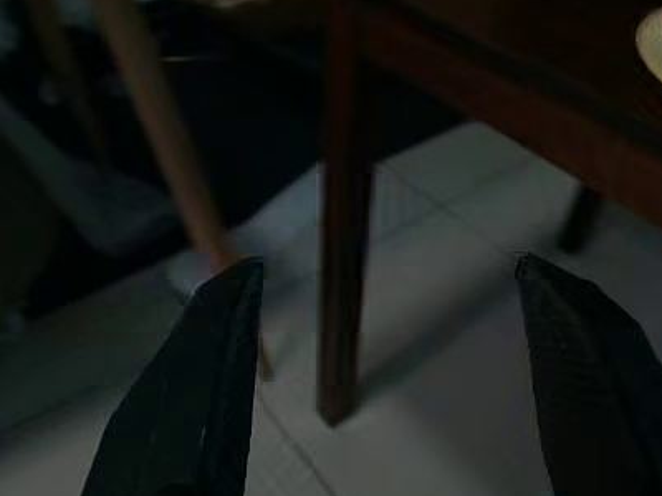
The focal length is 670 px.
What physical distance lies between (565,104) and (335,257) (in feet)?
1.22

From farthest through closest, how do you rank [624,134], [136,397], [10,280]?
[10,280] → [624,134] → [136,397]

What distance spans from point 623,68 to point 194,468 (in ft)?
1.39

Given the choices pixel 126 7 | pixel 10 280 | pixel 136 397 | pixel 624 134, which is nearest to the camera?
pixel 136 397

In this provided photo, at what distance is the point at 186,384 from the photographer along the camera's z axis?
77mm

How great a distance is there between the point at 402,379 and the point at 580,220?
1.452 feet

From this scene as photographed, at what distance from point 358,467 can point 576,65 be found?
0.67 meters

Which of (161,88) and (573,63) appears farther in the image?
(161,88)

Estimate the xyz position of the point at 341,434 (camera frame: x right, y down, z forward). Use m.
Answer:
(0.015, 0.262, 0.969)

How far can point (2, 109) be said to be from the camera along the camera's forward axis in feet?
3.04

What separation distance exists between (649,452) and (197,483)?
4.7 cm

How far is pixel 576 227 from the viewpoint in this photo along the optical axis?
119.6 cm

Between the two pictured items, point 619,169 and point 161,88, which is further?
point 161,88

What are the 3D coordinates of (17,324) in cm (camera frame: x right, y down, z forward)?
(-49.8, 12.1, 106.0)

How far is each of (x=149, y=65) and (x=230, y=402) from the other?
0.69 metres

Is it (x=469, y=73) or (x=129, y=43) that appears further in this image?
(x=129, y=43)

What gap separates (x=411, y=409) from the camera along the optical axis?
3.268 ft

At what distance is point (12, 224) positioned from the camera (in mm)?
932

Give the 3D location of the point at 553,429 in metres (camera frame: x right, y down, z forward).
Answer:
(0.030, 0.025, 0.094)

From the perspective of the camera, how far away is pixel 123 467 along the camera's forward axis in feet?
0.23

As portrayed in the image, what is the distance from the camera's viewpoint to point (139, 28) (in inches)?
26.69

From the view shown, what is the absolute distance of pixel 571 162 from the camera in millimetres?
446

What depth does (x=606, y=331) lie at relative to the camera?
82 millimetres
